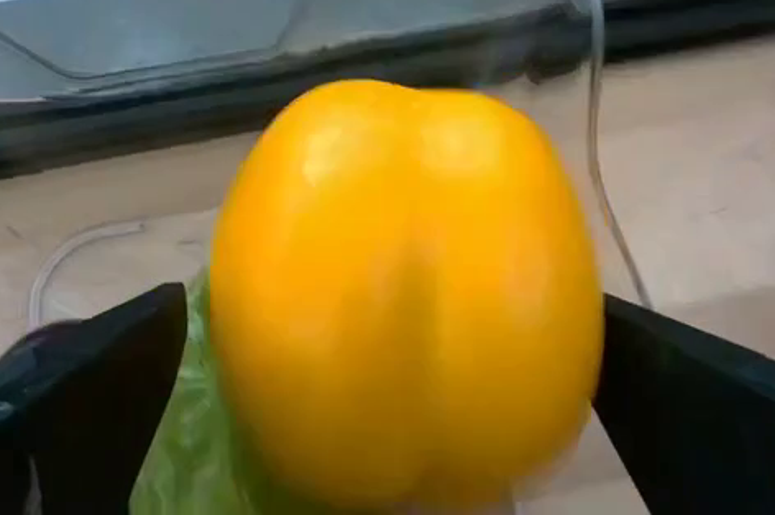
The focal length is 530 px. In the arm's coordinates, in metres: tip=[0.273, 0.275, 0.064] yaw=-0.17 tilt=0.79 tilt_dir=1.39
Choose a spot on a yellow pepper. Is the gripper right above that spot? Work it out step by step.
Yellow pepper: at (406, 294)
Where the gripper would land: (368, 318)
Error right in the picture ≈ 0.003 m
Error up in the picture ≈ -0.005 m (as if seen from straight overhead; perspective puts the point's pixel above the landing spot)
Picture right, in the arm's axes = (cos(yaw), sin(yaw)) = (cos(-0.17), sin(-0.17)) = (0.986, -0.169)
Picture up, in the arm's axes = (-sin(yaw), cos(yaw)) = (0.169, 0.986)
Move = error right × picture right + error up × picture up = 0.003 × (0.986, -0.169) + (-0.005) × (0.169, 0.986) = (0.002, -0.005) m
New position = tip + move = (0.273, 0.275) + (0.002, -0.005) = (0.275, 0.270) m
Distance to move = √(0.002² + (-0.005)²) = 0.005 m
Lined up (within 0.02 m)? 0.005 < 0.02, so yes
